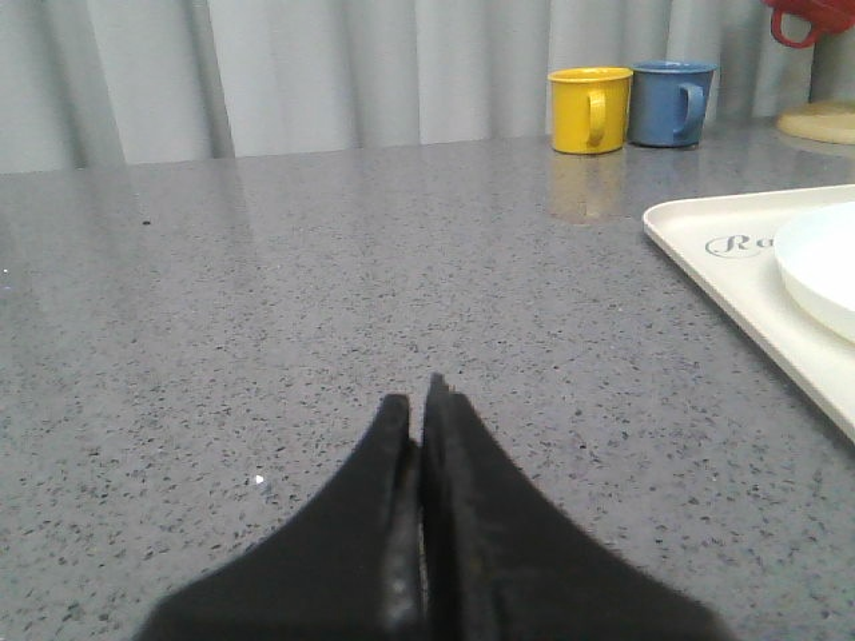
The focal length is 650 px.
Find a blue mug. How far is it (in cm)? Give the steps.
Position in the image: (669, 96)
Endpoints: (631, 101), (706, 106)
Span in pixels = √((706 − 631)² + (106 − 101)²) = 75 px
True span ≈ 6.6 cm
Distance from the camera = focal length × true span ÷ span in pixels = 650 × 6.6 ÷ 75 = 57.2 cm
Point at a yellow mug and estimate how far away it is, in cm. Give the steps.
Position in the image: (589, 94)
Endpoints: (553, 110), (627, 110)
Span in pixels = 627 − 553 = 74 px
True span ≈ 6.5 cm
Distance from the camera = focal length × true span ÷ span in pixels = 650 × 6.5 ÷ 74 = 57.1 cm
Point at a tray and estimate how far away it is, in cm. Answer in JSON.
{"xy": [719, 237], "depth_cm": 39.7}
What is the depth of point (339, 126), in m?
0.69
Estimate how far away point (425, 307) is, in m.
0.34
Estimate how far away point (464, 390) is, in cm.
27.1
